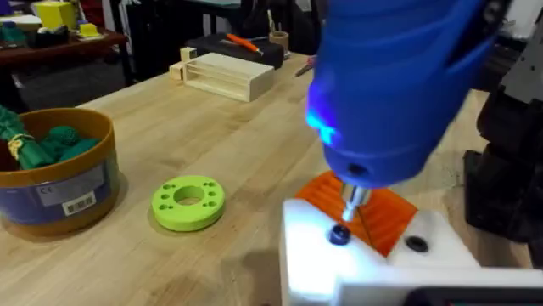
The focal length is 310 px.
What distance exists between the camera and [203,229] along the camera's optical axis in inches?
14.43

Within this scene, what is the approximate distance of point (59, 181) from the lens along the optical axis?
0.996 ft

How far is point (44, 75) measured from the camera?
9.750ft

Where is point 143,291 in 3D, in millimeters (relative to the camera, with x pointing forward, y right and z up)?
(298, -121, -131)

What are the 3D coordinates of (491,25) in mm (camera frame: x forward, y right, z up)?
(93, 67, 39)

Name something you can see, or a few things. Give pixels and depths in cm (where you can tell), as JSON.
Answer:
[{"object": "table", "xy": [212, 127], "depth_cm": 57.2}, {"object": "dark screw", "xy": [337, 235]}, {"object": "blue screwdriver", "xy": [399, 76], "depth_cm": 9.5}, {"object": "bucket", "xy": [58, 184], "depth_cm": 30.4}, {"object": "white holder", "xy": [372, 263]}, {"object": "green disc", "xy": [187, 202], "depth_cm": 39.9}]

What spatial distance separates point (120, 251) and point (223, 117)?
13.23 inches

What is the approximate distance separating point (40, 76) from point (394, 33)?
3.69 meters

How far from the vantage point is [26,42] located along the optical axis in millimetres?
1264

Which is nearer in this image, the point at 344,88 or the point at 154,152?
the point at 344,88

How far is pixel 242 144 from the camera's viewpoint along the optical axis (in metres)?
0.53

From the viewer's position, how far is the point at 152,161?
18.77 inches

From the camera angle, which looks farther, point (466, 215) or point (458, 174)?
point (458, 174)

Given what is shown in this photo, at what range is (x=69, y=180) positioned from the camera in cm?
30.9

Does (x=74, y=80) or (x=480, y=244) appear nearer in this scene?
(x=480, y=244)

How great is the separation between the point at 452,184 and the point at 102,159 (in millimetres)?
485

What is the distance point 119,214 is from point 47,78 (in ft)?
10.74

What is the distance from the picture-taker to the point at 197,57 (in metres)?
0.75
